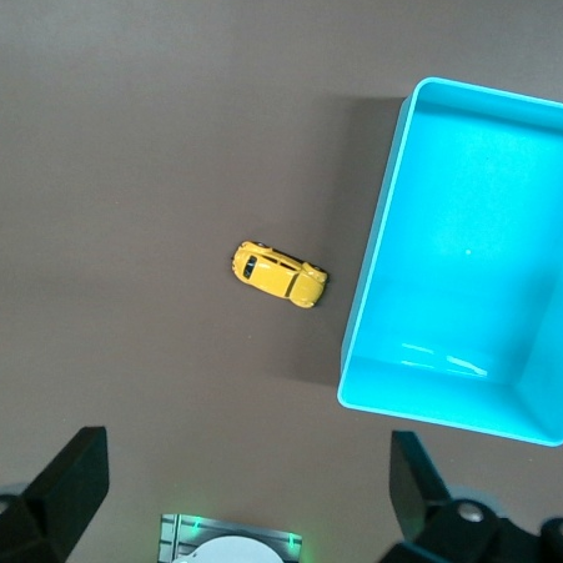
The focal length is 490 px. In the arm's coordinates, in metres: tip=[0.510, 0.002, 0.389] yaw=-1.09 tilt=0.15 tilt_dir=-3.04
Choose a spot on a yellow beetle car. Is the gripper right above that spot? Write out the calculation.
Yellow beetle car: at (275, 272)
Going straight down, the gripper lands at: (291, 229)
Gap right in the image ~ -0.016 m
Gap up in the image ~ -0.042 m
Image right, in the arm's axes = (cos(yaw), sin(yaw)) = (cos(-1.09), sin(-1.09)) = (0.462, -0.887)
Image up, in the arm's axes = (-sin(yaw), cos(yaw)) = (0.887, 0.462)
Move = gap right * image right + gap up * image up = -0.016 * (0.462, -0.887) + (-0.042) * (0.887, 0.462) = (-0.045, -0.005) m
New position = tip + move = (0.510, 0.002) + (-0.045, -0.005) = (0.465, -0.003) m
Length of the move = sqrt((-0.045)**2 + (-0.005)**2) = 0.045 m
Lined up (within 0.02 m)? 0.045 >= 0.02, so no
